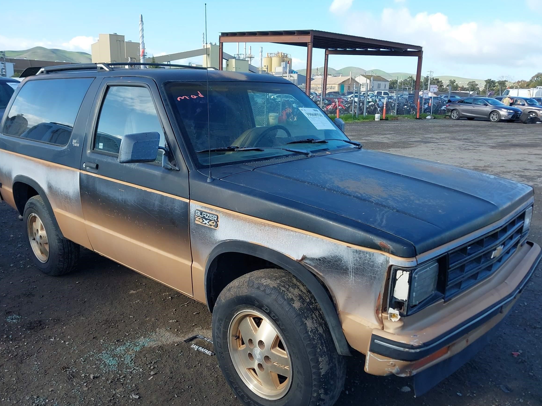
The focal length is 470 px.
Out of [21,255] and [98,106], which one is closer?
[98,106]

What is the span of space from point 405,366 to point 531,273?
1.43 meters

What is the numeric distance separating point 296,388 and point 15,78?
31.3 ft

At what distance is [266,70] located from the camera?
80.8 feet

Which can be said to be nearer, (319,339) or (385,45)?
(319,339)

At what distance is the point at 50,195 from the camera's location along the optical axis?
4.23m

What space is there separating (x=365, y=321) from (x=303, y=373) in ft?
1.48

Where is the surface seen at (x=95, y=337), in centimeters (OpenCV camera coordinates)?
(-133, 103, 355)

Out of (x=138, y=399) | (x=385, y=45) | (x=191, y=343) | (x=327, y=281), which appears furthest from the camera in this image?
(x=385, y=45)

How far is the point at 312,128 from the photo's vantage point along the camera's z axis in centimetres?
388

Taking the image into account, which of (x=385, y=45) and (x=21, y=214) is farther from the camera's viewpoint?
(x=385, y=45)

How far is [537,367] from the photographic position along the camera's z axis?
10.6ft

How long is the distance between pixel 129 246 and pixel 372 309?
2.00m

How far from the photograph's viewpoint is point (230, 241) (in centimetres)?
270

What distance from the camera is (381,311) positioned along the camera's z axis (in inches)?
84.8

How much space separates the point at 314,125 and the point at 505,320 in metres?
2.03

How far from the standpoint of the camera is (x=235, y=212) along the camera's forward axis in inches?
105

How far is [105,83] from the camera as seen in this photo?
3730 millimetres

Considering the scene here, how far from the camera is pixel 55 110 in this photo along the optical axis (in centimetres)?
423

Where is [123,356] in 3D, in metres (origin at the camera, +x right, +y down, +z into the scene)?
(-1.05, 1.09, 3.32)

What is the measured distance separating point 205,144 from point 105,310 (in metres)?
1.84

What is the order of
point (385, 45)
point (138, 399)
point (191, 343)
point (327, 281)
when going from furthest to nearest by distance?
point (385, 45) > point (191, 343) > point (138, 399) > point (327, 281)

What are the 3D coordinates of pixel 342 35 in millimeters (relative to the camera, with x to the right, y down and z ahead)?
(3502, -8265, 22948)
